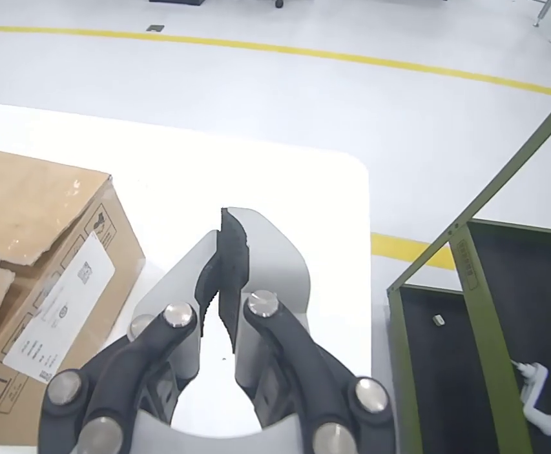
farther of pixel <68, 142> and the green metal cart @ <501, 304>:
green metal cart @ <501, 304>
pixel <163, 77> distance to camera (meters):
1.75
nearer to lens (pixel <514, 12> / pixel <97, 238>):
pixel <97, 238>
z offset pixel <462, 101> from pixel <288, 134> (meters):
0.35
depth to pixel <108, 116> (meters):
1.49
